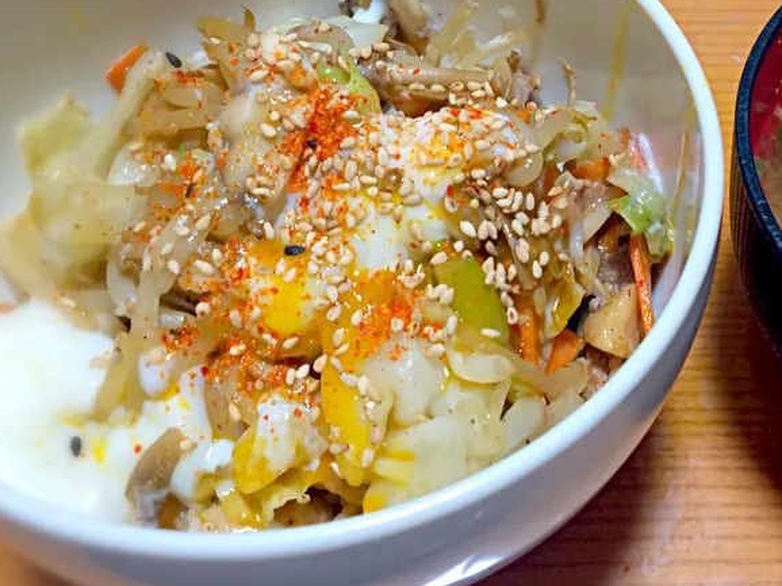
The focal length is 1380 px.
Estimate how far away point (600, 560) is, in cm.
27.3
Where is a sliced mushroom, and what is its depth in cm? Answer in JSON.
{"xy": [154, 475], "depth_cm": 24.5}
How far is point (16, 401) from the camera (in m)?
0.251
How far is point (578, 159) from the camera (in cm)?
28.5
